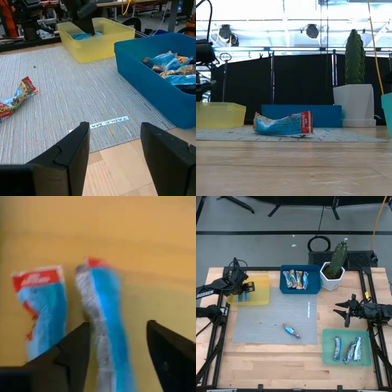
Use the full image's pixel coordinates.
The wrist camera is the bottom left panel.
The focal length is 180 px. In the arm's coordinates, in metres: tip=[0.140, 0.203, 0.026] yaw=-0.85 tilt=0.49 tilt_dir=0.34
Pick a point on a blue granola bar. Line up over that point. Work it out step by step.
Blue granola bar: at (105, 316)
Going straight down, the gripper lands at: (116, 326)
Gap right in the picture ≈ -0.008 m
Gap up in the picture ≈ 0.007 m
Picture right, in the arm's axes = (cos(yaw), sin(yaw)) = (cos(-0.85), sin(-0.85)) = (0.660, -0.751)
Picture up, in the arm's axes = (-sin(yaw), cos(yaw)) = (0.751, 0.660)
Move = gap right × picture right + gap up × picture up = -0.008 × (0.660, -0.751) + 0.007 × (0.751, 0.660) = (0.000, 0.011) m
Goal = tip + move = (0.140, 0.203) + (0.000, 0.011) = (0.140, 0.214) m
Distance to move = √(0.000² + 0.011²) = 0.011 m
Lined up before the move (within 0.02 m)? 0.011 < 0.02, so yes
